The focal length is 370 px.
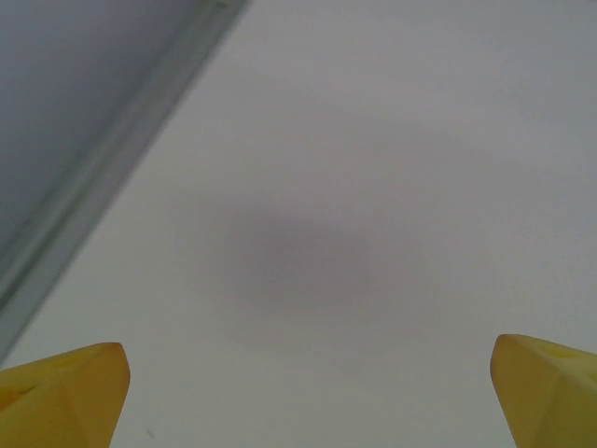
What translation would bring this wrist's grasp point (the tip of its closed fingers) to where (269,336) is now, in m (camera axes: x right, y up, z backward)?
(-0.018, -0.035, -0.132)

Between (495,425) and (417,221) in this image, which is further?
(417,221)

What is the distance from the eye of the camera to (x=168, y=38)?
35.9 cm

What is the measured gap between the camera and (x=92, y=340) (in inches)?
8.76

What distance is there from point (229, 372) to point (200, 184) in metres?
0.136

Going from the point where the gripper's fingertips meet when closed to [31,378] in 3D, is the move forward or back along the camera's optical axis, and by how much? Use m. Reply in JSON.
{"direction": "back", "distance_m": 0.020}

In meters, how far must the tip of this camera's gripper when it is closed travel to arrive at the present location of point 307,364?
0.135

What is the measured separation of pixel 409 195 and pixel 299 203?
83 millimetres

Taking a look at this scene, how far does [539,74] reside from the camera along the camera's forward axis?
33.8 cm

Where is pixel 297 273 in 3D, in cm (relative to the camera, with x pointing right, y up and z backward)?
(0.1, -3.3, -24.5)

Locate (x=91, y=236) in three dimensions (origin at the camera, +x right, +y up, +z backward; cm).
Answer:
(-14.3, -0.9, -25.4)

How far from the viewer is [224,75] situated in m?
0.330

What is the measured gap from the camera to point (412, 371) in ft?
0.714

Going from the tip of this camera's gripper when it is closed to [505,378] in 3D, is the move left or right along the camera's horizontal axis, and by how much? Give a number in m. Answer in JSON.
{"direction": "right", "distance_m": 0.048}

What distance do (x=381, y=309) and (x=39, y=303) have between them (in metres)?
0.219

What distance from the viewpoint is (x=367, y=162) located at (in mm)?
288

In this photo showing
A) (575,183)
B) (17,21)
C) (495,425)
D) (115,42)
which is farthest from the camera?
(115,42)

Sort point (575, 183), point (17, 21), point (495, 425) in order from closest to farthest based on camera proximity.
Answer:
1. point (495, 425)
2. point (17, 21)
3. point (575, 183)

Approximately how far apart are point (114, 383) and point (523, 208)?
0.286 meters

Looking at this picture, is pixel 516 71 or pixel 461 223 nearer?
pixel 461 223

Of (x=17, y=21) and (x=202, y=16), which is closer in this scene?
(x=17, y=21)

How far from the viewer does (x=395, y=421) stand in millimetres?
205

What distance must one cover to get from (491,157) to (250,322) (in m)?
0.227

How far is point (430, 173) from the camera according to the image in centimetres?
28.4

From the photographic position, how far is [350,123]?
1.004ft

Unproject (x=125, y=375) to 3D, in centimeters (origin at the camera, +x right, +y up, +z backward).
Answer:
(-4.5, -4.0, -9.5)

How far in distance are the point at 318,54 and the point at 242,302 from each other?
0.245 meters
